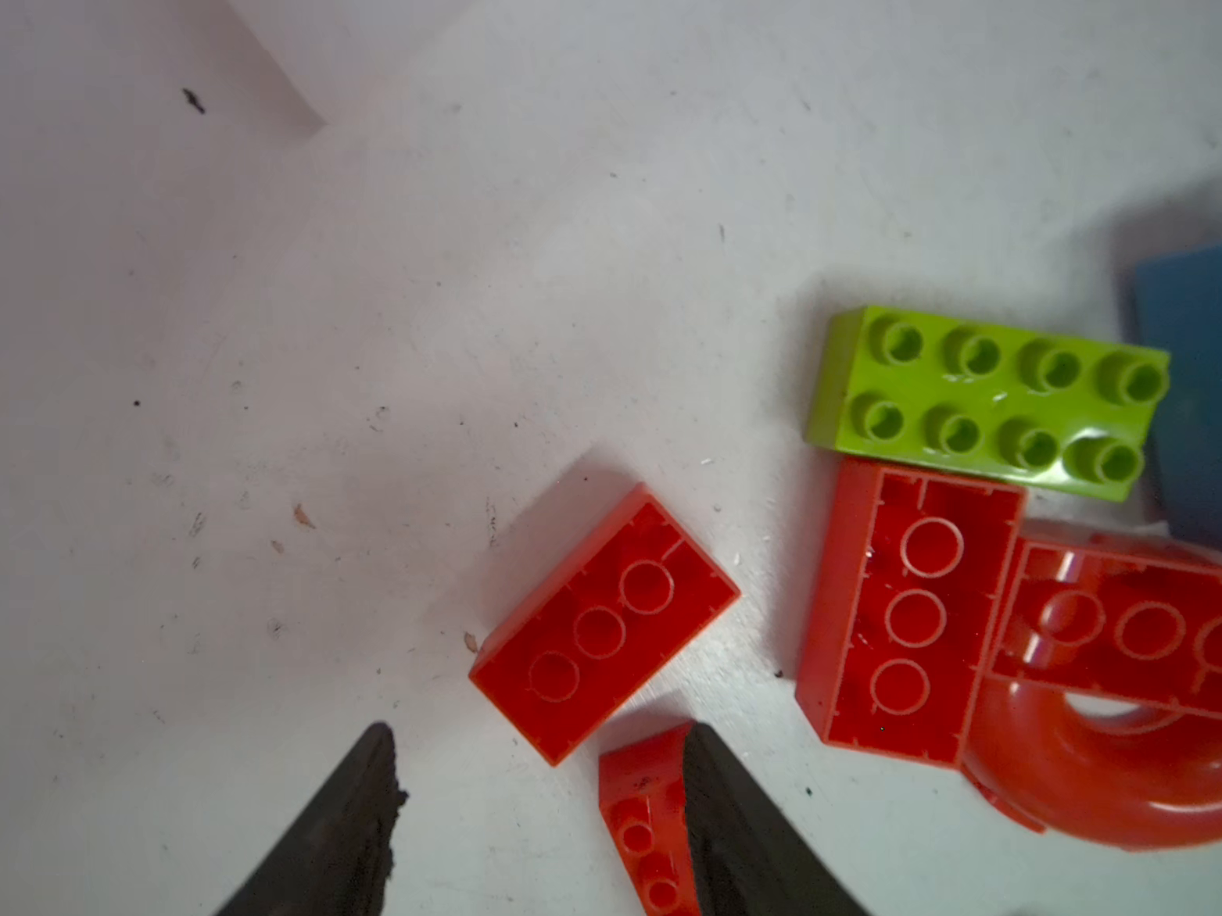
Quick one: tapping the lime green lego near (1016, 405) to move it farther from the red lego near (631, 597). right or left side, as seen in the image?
left
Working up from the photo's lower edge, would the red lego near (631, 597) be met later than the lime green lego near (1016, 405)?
no
